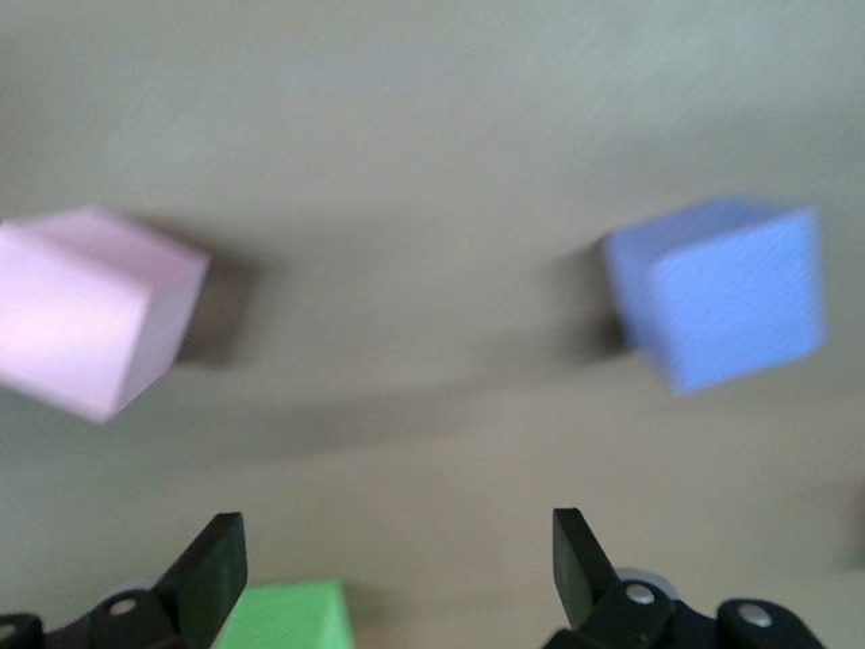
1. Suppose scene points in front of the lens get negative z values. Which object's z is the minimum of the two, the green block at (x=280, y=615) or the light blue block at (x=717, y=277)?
The green block.
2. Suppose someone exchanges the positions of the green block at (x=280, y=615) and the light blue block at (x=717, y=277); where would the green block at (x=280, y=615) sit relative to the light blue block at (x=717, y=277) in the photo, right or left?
Right.
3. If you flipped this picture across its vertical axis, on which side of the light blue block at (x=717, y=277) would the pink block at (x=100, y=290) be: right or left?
Right.
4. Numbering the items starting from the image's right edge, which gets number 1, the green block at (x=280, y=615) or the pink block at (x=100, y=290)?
The green block.
